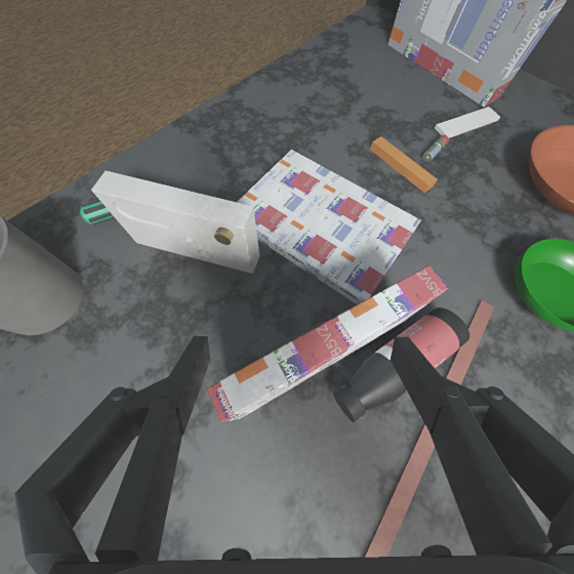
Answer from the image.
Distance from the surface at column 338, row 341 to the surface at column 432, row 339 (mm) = 114
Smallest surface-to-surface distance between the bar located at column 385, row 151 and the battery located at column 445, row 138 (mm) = 27
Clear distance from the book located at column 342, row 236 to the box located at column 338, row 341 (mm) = 12
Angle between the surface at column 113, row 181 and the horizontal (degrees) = 0
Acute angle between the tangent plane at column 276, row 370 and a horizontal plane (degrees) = 0
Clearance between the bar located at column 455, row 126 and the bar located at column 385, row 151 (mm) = 90
